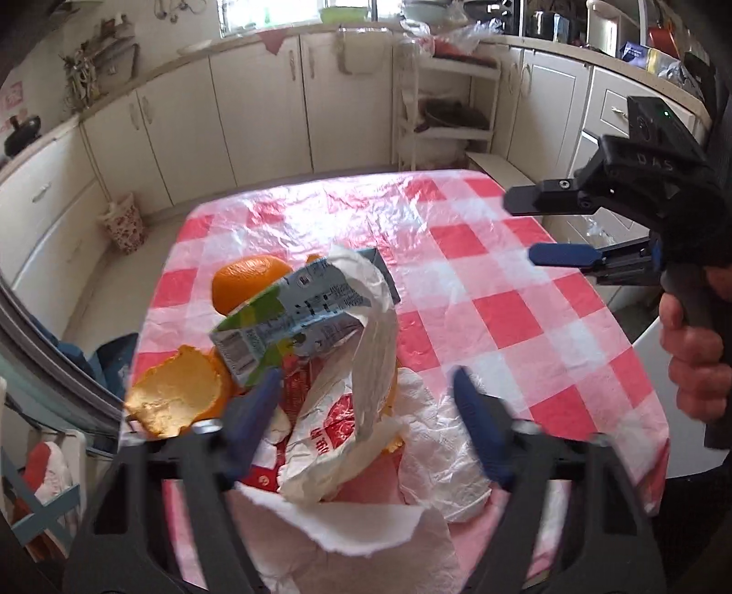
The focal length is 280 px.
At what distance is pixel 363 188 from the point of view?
1.237ft

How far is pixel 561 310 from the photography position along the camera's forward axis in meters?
0.232

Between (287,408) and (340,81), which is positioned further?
(340,81)

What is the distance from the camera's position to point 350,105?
0.970 m

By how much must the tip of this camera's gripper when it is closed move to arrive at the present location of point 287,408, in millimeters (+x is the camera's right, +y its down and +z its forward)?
(-53, 44, 51)

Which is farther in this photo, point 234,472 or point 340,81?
point 340,81

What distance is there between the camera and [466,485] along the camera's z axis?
13.2 centimetres

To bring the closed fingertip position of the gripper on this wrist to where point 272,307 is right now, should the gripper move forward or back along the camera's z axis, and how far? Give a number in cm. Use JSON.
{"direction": "forward", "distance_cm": 3.9}

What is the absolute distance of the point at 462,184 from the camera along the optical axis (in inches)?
15.28

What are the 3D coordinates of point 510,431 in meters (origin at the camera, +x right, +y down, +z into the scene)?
(0.045, 0.041, 0.071)

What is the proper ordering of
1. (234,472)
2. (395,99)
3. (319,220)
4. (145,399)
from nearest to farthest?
(234,472) → (145,399) → (319,220) → (395,99)

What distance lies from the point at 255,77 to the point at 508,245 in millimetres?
1116

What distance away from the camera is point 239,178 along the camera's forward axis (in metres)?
1.129

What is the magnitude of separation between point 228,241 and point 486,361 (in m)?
0.306

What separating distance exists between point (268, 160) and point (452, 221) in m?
1.068

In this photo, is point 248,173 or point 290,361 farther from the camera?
point 248,173

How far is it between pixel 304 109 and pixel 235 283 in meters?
1.076

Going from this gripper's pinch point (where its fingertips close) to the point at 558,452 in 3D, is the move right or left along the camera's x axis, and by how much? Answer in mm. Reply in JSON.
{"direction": "right", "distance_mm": 56}

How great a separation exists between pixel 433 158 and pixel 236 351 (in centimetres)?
109.0

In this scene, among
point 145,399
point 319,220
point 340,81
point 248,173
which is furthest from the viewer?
point 248,173

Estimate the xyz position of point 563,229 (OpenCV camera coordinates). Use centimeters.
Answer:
(62.6, -21.2, 70.4)

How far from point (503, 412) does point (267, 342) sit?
5.67 inches

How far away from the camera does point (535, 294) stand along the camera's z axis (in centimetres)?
24.6

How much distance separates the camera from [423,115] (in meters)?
0.942

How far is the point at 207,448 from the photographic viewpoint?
6.3 cm

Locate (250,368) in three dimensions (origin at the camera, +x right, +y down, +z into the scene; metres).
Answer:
(-0.076, 0.049, 0.176)

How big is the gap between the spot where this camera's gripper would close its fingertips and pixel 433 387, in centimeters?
8.5
